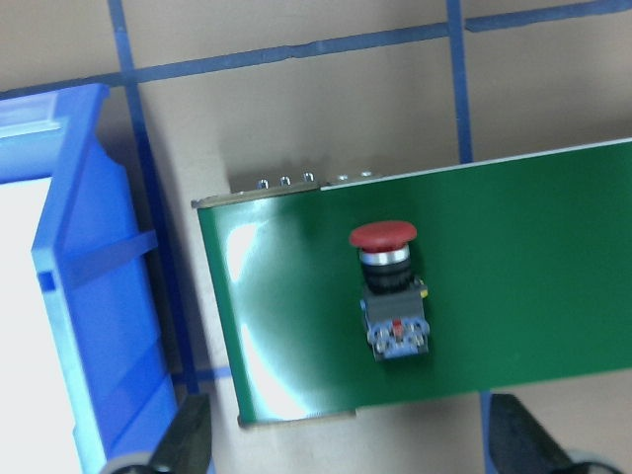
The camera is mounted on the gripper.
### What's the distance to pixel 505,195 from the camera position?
28.3 cm

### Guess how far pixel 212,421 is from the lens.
38.3 cm

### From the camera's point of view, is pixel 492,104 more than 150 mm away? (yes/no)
yes

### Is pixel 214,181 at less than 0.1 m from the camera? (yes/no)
no

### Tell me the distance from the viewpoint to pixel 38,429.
34.6 cm

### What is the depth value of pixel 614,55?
33.5 cm

